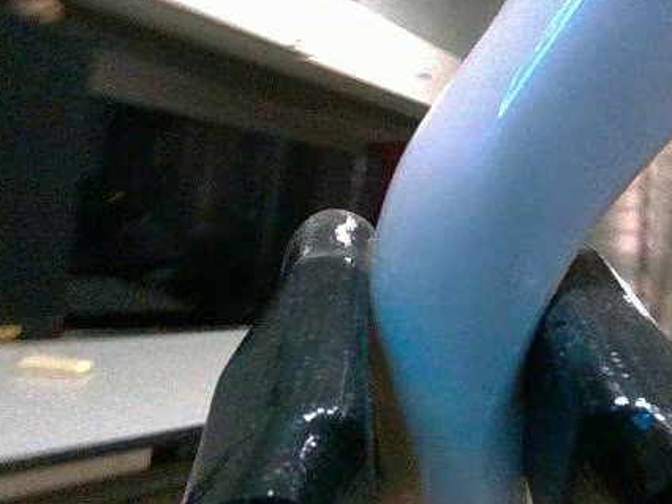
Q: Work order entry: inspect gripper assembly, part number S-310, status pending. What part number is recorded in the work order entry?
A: The recorded part number is S-310.
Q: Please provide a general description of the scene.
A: Two glossy black gripper fingers appear in the foreground with a smooth, curved, pale bluish object between them. Behind them, the blurred background contains a pale flat surface on the left and a dark area above it.
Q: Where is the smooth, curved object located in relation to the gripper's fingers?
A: Between the two fingers
Q: What's the distance from my viewpoint to the point located at (571, 139), in cm? Number only.
A: 6.2
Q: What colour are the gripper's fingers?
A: Black
